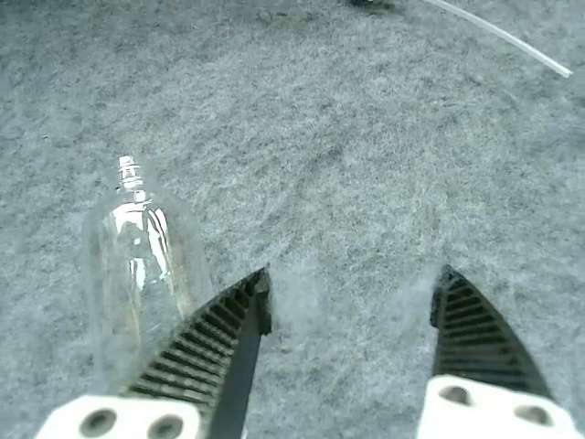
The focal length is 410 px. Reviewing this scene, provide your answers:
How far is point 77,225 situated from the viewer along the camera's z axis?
184 millimetres

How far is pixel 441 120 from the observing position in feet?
0.626

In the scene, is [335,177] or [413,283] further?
[335,177]

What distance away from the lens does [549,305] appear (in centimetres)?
15.4

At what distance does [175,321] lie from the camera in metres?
0.164

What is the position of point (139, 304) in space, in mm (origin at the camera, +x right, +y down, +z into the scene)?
(-62, 34, 168)

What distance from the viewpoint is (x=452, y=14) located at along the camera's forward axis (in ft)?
0.710

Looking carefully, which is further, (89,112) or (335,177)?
(89,112)

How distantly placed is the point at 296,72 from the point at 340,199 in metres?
0.075

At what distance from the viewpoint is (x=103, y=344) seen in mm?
162

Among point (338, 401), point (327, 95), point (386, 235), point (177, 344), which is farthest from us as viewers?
point (327, 95)

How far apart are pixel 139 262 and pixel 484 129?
163 millimetres

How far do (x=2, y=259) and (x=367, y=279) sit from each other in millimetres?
158

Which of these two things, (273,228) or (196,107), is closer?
(273,228)

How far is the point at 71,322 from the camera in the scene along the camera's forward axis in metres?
0.167

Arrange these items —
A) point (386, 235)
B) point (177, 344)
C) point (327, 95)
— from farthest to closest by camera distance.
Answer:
point (327, 95) → point (386, 235) → point (177, 344)

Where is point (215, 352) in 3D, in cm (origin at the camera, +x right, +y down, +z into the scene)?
(-1.8, 3.1, 9.6)

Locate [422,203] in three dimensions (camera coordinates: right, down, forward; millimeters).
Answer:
(55, -7, 175)

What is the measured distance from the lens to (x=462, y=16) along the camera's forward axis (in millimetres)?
215

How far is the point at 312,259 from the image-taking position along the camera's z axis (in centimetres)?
16.9

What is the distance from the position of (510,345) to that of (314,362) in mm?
75

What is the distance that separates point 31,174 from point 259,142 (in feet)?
0.360

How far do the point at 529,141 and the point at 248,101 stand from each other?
13.0 centimetres
